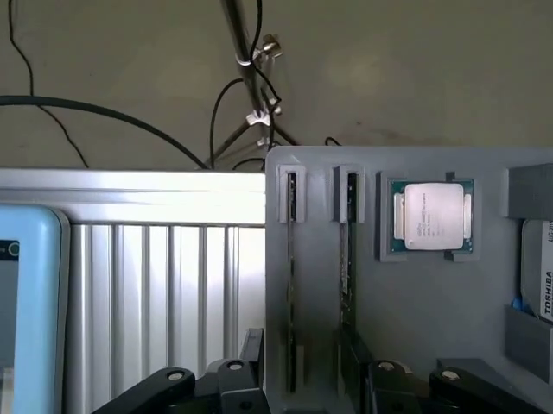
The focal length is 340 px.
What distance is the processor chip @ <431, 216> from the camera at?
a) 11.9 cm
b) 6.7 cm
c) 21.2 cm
c
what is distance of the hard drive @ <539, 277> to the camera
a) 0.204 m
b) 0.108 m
a
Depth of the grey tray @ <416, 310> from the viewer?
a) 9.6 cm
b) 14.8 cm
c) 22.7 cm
c
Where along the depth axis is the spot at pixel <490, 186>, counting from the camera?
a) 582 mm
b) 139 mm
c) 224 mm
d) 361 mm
c
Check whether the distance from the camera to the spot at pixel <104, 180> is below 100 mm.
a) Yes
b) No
b
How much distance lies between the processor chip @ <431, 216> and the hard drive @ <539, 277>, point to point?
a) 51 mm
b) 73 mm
b
